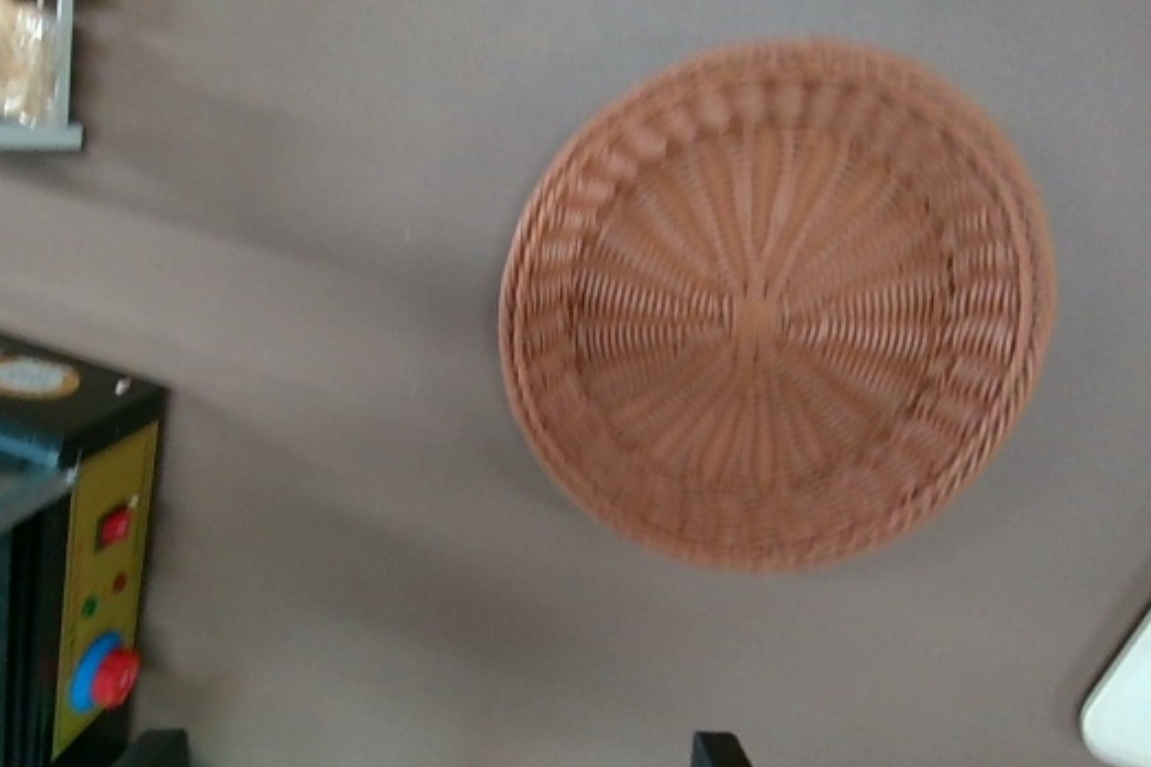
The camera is 53.7 cm above the work surface.
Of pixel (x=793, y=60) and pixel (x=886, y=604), pixel (x=886, y=604) is lower.
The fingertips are 40.6 cm off the work surface.
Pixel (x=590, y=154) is 5.5 cm above the work surface.
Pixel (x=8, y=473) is 13.2 cm above the work surface.
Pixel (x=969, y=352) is 3.0 cm above the work surface.
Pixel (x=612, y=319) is 1.5 cm above the work surface.
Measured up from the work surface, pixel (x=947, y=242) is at 1.6 cm.
